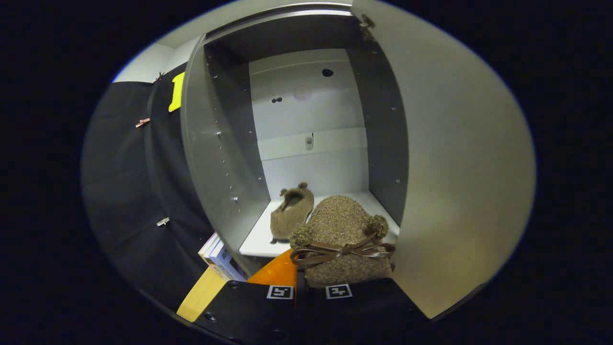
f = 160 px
Depth ordering question: the cabinet at 225,158 in front of the point at 209,233 relative to the camera?
Yes
Which is the closer of the two, the point at 199,91 or the point at 368,139? Answer in a sentence.
Out of the point at 199,91 and the point at 368,139, closest to the camera is the point at 199,91.
I need to know which of the point at 295,69 and the point at 212,273 is farther from the camera. Answer in a sentence.
Looking at the point at 295,69 and the point at 212,273, the one further back is the point at 212,273.
What distance is the point at 266,173 from the camera at? Answer in a sentence.
From the look of it, the point at 266,173 is 20.5 inches from the camera.
